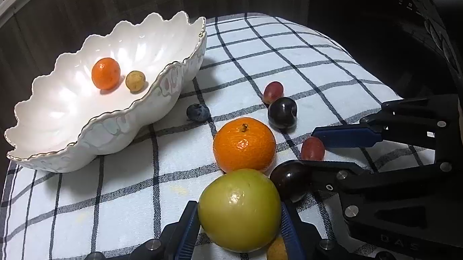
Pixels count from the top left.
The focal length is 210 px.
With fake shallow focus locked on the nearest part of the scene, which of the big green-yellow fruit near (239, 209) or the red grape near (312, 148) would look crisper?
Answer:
the big green-yellow fruit
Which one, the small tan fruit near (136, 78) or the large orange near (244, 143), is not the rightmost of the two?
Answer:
the small tan fruit
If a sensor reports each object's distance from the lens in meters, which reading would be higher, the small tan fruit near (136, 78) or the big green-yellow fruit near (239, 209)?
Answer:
the small tan fruit
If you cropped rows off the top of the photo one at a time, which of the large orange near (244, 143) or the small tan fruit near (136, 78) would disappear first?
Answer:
the small tan fruit
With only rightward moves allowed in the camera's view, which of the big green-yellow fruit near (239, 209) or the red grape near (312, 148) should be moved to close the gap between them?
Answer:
the big green-yellow fruit
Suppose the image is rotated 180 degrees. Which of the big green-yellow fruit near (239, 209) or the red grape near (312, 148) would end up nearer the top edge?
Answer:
the big green-yellow fruit
